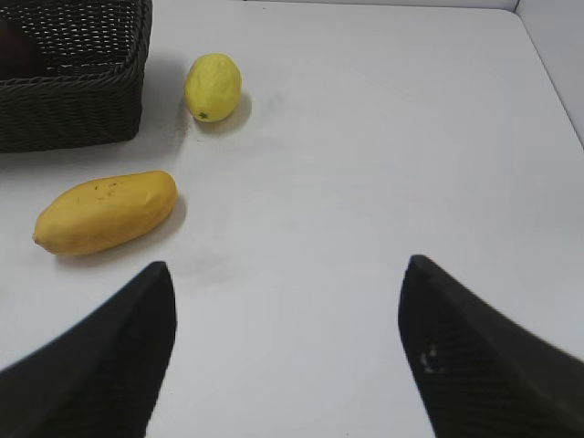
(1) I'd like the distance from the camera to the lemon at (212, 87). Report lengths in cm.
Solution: 46.3 centimetres
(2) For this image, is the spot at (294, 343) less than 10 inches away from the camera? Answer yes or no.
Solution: No
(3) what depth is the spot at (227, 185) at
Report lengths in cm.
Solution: 44.7 centimetres
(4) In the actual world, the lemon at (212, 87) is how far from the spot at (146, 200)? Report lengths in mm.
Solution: 147 millimetres
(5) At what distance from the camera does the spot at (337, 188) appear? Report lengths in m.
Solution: 0.441 metres
